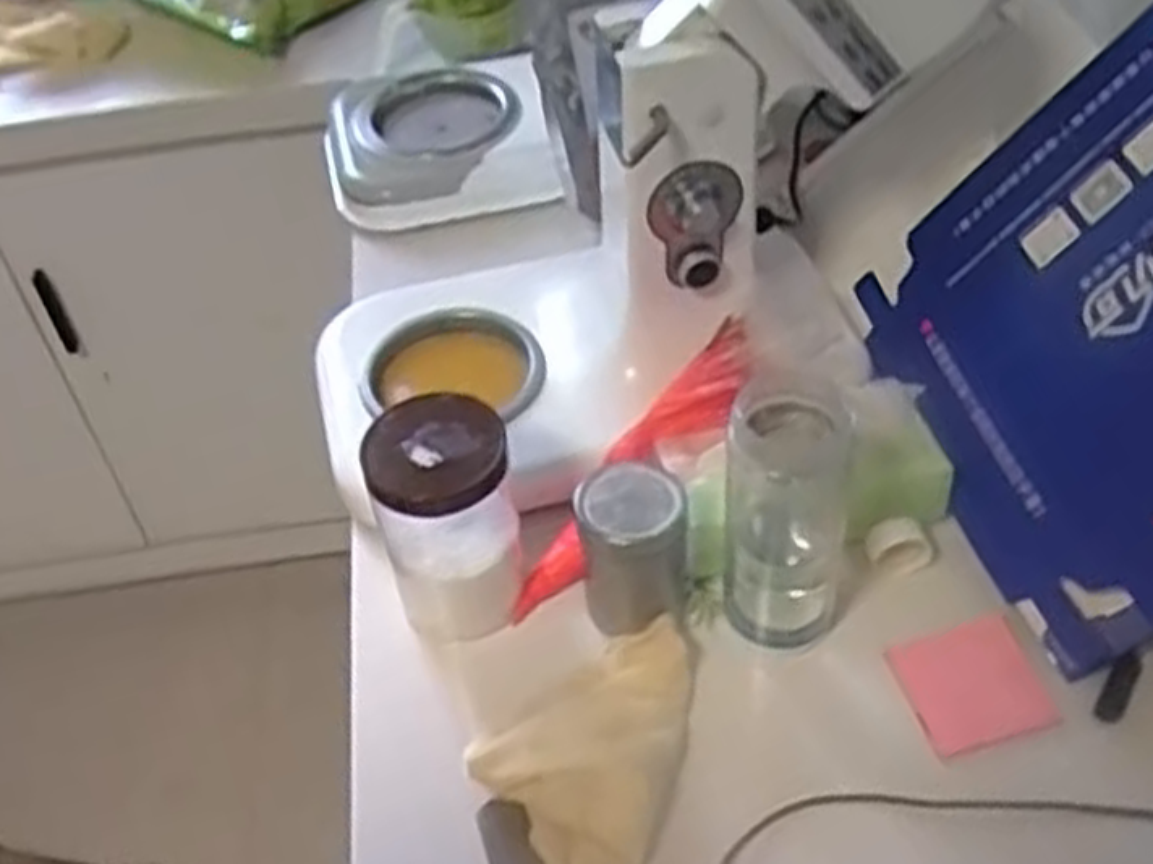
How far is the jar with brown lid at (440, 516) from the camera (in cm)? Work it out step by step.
Edge pixels: (426, 393), (462, 640)
Real span ~ 15.3 cm
Apparent span = sqrt((462 - 426)**2 + (640 - 393)**2) = 250 px
Focal length ~ 1230 px
Distance = focal length * real span / apparent span = 1230 * 15.3 / 250 = 75.3 cm
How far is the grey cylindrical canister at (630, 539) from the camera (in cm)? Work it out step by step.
Edge pixels: (621, 462), (646, 628)
Real span ~ 10.3 cm
Apparent span = sqrt((646 - 621)**2 + (628 - 462)**2) = 168 px
Distance = focal length * real span / apparent span = 1230 * 10.3 / 168 = 75.4 cm
